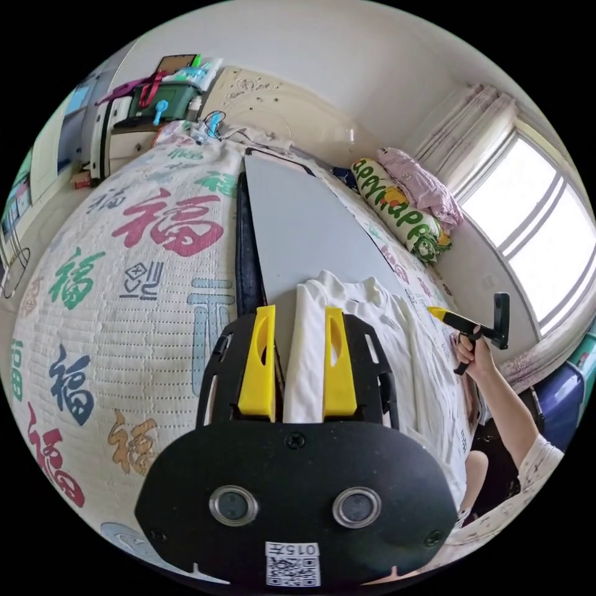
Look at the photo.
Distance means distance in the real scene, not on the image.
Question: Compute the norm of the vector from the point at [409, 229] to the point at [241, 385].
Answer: As the crow flies, the point at [409, 229] to the point at [241, 385] is 1530 mm.

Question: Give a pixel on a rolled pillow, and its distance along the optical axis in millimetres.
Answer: [397, 212], 1203 mm

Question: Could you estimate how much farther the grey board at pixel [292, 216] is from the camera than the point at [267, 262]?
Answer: The grey board at pixel [292, 216] is farther from the camera than the point at [267, 262] by 157 mm.

